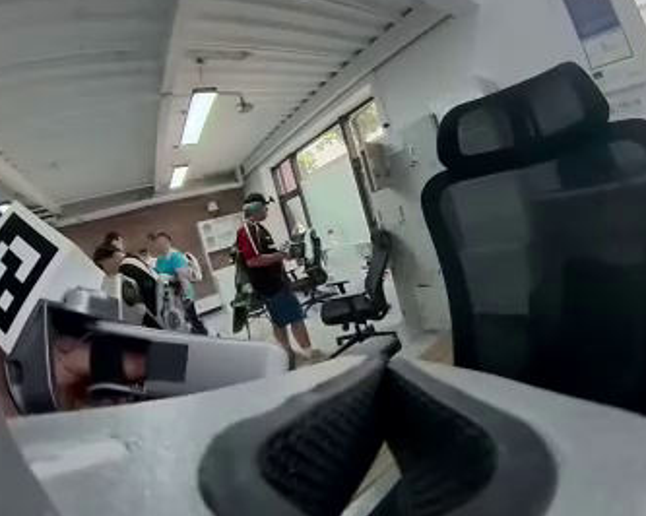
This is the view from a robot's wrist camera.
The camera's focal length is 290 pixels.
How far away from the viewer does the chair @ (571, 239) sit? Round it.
about 42 cm
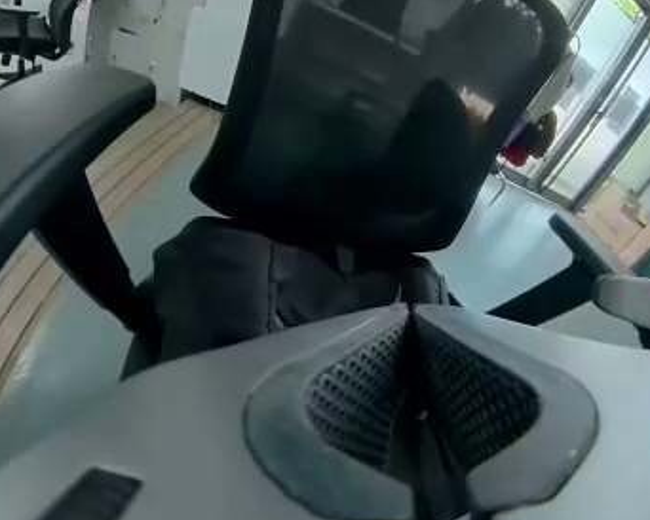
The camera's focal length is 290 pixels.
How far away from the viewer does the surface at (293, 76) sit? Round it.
about 35 cm
